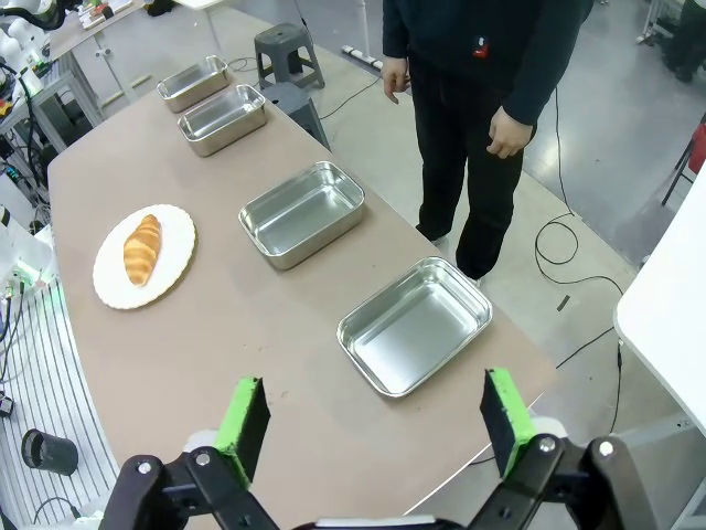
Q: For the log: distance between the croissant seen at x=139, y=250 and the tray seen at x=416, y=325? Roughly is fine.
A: Approximately 0.48 m
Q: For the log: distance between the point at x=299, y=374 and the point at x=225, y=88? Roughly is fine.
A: Approximately 0.77 m
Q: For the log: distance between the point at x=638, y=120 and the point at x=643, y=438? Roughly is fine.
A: Approximately 2.23 m
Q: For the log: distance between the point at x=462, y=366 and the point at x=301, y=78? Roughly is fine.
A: Approximately 2.32 m
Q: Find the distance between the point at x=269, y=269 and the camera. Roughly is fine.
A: Approximately 0.62 m
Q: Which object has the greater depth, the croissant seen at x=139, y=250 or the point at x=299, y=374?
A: The croissant seen at x=139, y=250
